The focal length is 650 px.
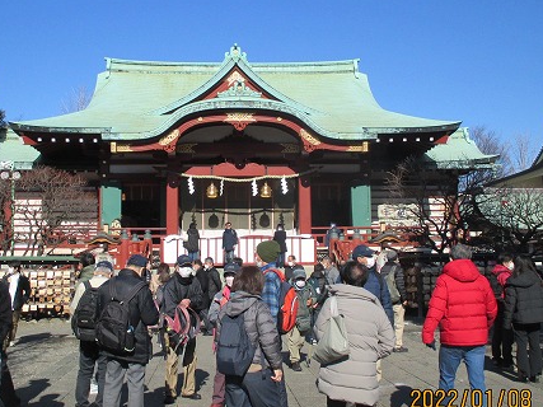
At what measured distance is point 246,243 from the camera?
67.0 feet

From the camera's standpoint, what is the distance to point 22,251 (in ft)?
68.6

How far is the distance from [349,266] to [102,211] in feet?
55.6

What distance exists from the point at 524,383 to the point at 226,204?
14779 mm

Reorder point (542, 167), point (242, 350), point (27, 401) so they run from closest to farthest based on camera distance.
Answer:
point (242, 350) → point (27, 401) → point (542, 167)

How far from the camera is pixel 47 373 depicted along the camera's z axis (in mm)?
9763

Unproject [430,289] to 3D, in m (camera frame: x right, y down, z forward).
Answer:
(3.87, 2.09, 16.11)

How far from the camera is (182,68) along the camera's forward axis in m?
28.2

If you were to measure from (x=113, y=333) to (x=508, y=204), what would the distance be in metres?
15.9

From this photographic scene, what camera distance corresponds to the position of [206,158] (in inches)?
842

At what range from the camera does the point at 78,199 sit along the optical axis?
2087 centimetres

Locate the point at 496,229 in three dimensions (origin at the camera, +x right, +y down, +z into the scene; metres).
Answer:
(6.18, 0.71, 18.21)

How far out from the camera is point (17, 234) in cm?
2126

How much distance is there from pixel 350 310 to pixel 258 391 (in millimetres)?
935

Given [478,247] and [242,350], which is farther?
[478,247]

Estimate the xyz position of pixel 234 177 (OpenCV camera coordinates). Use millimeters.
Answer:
(-1204, -851, 21259)

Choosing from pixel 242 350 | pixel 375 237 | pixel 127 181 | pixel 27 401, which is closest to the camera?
pixel 242 350

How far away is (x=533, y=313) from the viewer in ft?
28.0

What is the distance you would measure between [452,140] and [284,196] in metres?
7.44

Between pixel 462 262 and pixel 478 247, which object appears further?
pixel 478 247

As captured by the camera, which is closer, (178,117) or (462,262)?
(462,262)

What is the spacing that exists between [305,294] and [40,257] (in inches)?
371

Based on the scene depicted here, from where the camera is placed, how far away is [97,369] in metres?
7.22
